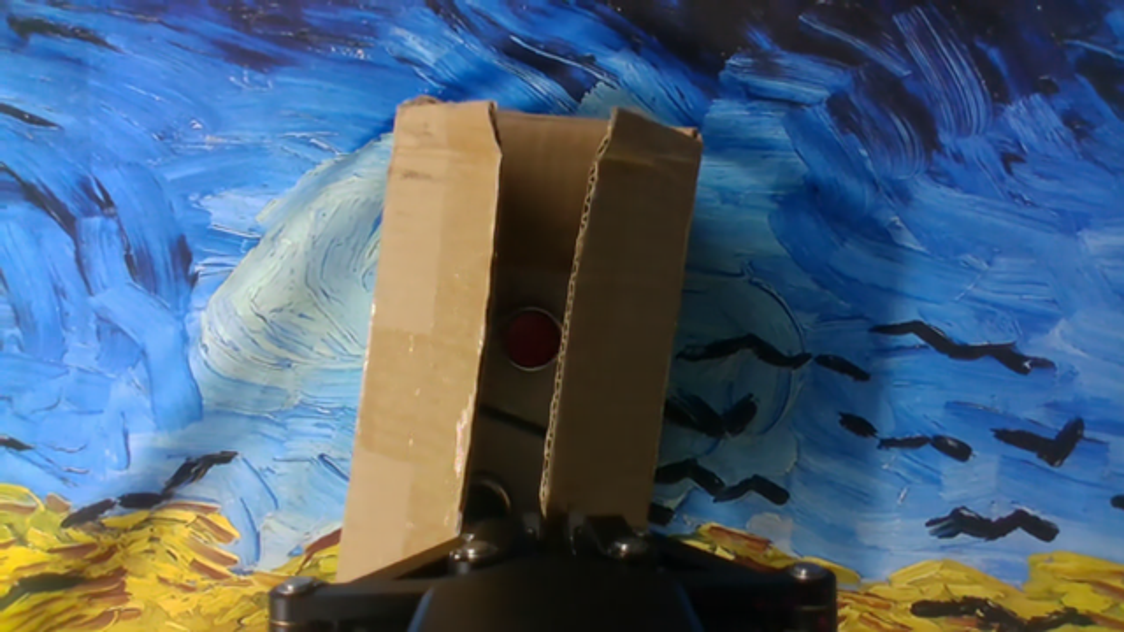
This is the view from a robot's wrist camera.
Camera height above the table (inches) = 16
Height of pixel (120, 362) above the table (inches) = 0
